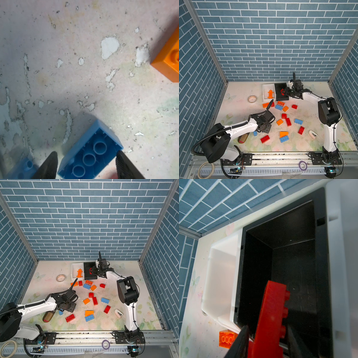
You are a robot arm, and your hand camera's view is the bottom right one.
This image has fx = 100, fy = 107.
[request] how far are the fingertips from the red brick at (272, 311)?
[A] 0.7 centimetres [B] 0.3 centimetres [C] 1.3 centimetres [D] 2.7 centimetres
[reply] [D]
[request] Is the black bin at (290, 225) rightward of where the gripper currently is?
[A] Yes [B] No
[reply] [A]
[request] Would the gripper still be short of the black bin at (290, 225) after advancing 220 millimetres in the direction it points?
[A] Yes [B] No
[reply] [B]
